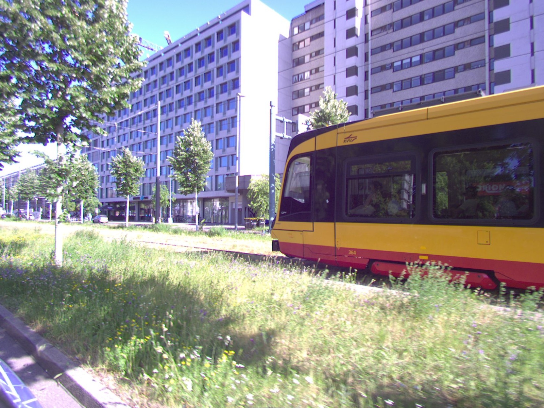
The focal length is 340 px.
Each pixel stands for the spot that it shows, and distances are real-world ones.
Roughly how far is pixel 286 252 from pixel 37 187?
44.5 metres

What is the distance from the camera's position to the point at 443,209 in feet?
19.3

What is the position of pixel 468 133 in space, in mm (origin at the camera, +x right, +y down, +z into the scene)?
(3215, -1118, 5558)

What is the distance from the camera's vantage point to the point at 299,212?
304 inches

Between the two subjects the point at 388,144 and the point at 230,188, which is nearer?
the point at 388,144

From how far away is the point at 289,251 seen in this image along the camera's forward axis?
313 inches

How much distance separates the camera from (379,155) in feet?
21.7

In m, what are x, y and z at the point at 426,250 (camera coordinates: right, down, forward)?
(2.72, 0.80, 5.98)

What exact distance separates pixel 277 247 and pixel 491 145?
480 centimetres

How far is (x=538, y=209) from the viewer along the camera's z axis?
16.5 feet

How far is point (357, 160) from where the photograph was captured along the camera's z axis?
6.93 meters

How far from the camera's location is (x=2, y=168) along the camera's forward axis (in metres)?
14.4

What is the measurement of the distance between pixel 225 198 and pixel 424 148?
50.0m

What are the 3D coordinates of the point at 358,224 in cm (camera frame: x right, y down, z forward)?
(174, 40, 682)

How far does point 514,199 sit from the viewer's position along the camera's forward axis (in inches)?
218

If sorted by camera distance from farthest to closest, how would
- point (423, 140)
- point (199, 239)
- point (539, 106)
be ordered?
point (199, 239), point (423, 140), point (539, 106)

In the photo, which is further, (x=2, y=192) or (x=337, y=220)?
(x=2, y=192)

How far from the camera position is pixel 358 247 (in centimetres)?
683

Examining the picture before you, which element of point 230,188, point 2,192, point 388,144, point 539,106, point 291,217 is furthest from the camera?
point 2,192

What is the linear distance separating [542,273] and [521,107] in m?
2.43

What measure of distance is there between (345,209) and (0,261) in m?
8.02

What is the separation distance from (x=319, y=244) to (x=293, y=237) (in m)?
0.73

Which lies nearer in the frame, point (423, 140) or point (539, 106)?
point (539, 106)
